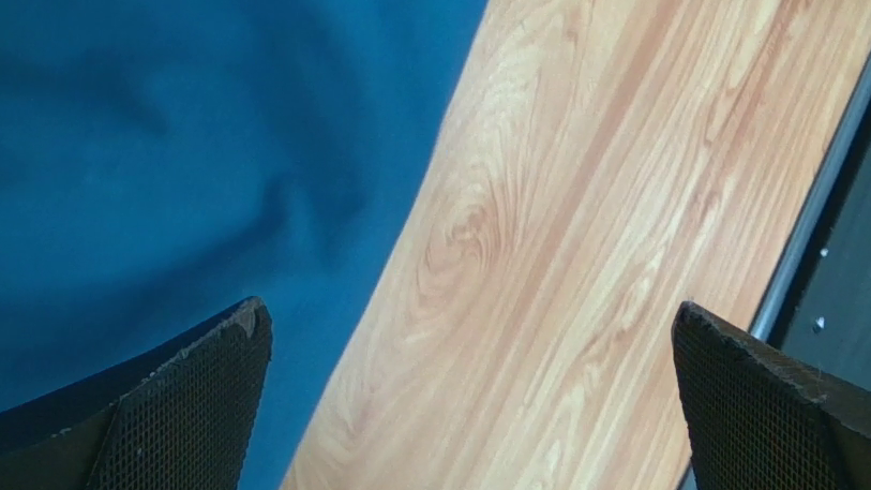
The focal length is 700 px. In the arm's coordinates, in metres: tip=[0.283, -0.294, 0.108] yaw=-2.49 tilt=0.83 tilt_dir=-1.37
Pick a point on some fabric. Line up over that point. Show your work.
Fabric: pixel (126, 148)
Where the gripper would land: (346, 248)
Error right in the image ≈ -0.066 m
Error up in the image ≈ 0.034 m
Image right, in the arm's axes = (cos(yaw), sin(yaw)) = (cos(-2.49), sin(-2.49)) = (-0.795, -0.606)
Image up, in the arm's axes = (-sin(yaw), cos(yaw)) = (0.606, -0.795)
Move = error right · image right + error up · image up = -0.066 · (-0.795, -0.606) + 0.034 · (0.606, -0.795) = (0.073, 0.013) m
Target = tip + move = (0.283, -0.294) + (0.073, 0.013) = (0.356, -0.281) m
Distance to move = √(0.073² + 0.013²) = 0.074 m
Lined up before the move (within 0.02 m)? 0.074 ≥ 0.02, so no
